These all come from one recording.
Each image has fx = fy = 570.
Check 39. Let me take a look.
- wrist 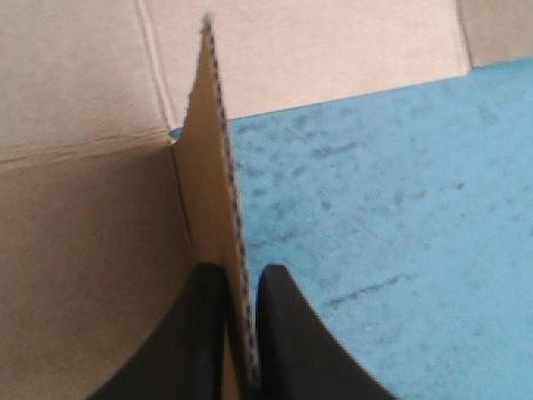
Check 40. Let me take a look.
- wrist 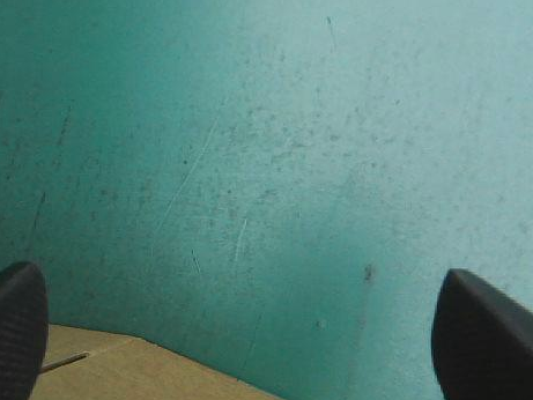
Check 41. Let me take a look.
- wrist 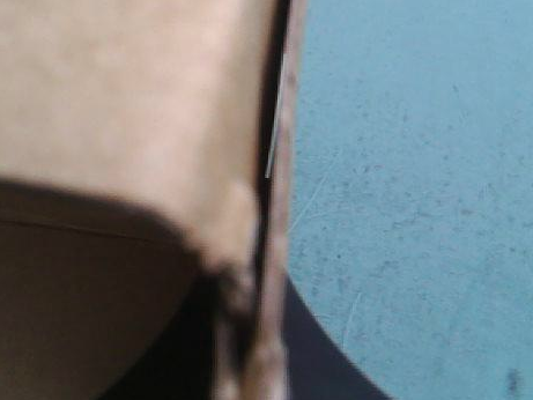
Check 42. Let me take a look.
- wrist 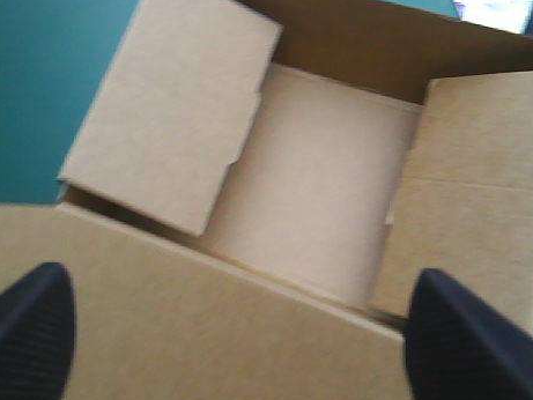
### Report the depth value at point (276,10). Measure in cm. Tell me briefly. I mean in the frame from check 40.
It's roughly 33.0 cm from the lens.

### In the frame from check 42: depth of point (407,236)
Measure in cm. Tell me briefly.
I'd say 38.2 cm.

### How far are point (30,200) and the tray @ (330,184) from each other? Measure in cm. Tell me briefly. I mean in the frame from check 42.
Roughly 24.8 cm in a straight line.

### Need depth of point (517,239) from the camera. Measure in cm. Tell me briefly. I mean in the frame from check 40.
30.6 cm, roughly.

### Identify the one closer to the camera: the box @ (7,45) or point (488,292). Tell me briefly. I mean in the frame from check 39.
The box @ (7,45), by the look of it.

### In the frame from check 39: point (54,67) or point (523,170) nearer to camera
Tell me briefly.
point (54,67)

